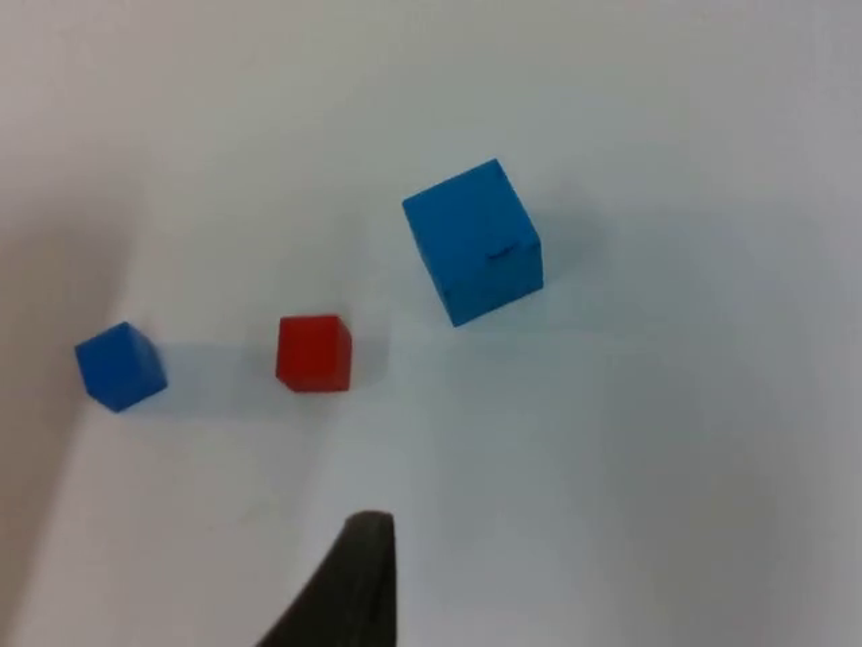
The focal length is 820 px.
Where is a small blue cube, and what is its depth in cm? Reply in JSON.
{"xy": [123, 368], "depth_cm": 39.8}
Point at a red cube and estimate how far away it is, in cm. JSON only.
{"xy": [313, 353], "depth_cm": 38.5}
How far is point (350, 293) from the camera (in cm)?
42.6
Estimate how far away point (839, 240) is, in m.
0.396
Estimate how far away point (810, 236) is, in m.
0.399
